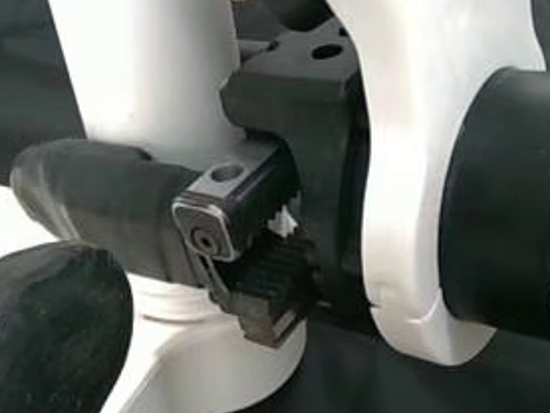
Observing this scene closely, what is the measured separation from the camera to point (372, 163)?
0.394 ft

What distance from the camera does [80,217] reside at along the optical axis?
6.59 inches

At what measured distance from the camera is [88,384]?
3.43 inches

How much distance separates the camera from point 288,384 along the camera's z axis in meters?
0.24

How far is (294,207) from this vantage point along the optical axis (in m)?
0.14

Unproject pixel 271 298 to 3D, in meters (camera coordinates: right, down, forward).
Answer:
(-0.001, 0.015, 0.133)

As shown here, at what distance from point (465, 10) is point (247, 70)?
1.47 inches

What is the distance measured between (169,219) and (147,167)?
17mm

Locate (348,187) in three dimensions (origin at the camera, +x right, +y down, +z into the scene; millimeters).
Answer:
(11, -3, 127)

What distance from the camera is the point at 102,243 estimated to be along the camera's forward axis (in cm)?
16.9

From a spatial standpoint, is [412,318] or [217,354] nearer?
[412,318]

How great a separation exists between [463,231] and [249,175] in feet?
0.12

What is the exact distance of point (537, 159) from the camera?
116 millimetres

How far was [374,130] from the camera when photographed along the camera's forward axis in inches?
4.67

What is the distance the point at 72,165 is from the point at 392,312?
3.11 inches

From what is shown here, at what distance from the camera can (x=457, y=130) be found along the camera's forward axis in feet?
0.40

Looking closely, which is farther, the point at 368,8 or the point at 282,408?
the point at 282,408

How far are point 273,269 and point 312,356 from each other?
4.76 inches

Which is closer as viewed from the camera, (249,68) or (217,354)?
(249,68)

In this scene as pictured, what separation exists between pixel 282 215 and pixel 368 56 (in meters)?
0.04

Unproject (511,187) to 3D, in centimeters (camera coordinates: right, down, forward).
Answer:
(3.4, -0.3, 11.6)
